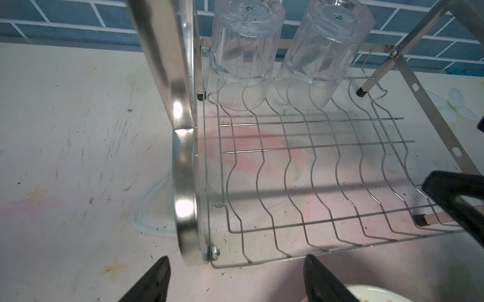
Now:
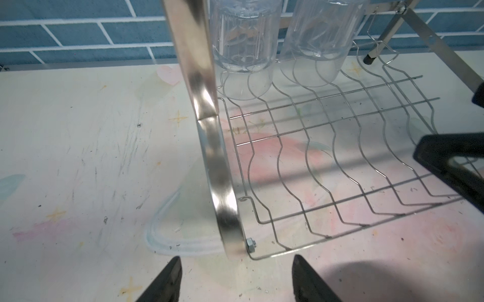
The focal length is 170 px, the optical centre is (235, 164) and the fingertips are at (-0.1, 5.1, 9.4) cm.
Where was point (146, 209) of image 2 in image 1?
[134, 191]
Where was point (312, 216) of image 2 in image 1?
[281, 232]
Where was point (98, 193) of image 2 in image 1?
[85, 174]
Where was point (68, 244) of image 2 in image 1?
[50, 222]
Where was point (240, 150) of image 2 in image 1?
[224, 158]
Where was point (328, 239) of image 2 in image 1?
[289, 258]
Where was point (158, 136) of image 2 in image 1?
[149, 122]
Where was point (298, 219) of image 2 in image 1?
[267, 233]
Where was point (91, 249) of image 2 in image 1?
[75, 228]
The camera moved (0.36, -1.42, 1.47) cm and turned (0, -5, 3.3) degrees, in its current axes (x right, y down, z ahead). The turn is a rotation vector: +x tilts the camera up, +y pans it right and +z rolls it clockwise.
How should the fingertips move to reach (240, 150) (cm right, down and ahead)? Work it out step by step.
In image 1: (224, 158)
Lens distortion: small
With the camera's turn undone = (224, 158) rotated by (0, 5, -3.3) degrees = (239, 158)
Shift in y = 158 - 150 = 8 px, too small to triangulate
Depth by eye ≈ 25.1 cm
Right of the camera = (x - centre x) * depth / focal length = (240 - 235) * 25.1 / 170 = 0.7 cm
Down from the camera = (y - centre y) * depth / focal length = (150 - 164) * 25.1 / 170 = -2.1 cm
Offset = (right, down, depth) - fingertips = (0.7, -2.1, 25.1) - (-0.1, 5.1, 9.4) = (0.8, -7.2, 15.7) cm
Between the fingers? no
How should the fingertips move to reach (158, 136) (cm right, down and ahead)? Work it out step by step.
In image 1: (149, 122)
Lens distortion: small
With the camera's turn undone = (149, 122) rotated by (0, 5, -3.3) degrees = (165, 128)
Shift in y = 128 - 136 = -8 px, too small to triangulate
Depth by eye ≈ 26.1 cm
Right of the camera ≈ -11.8 cm
Down from the camera ≈ -4.1 cm
Offset = (right, down, depth) - fingertips = (-11.8, -4.1, 26.1) - (-0.1, 5.1, 9.4) = (-11.7, -9.2, 16.7) cm
Between the fingers? no
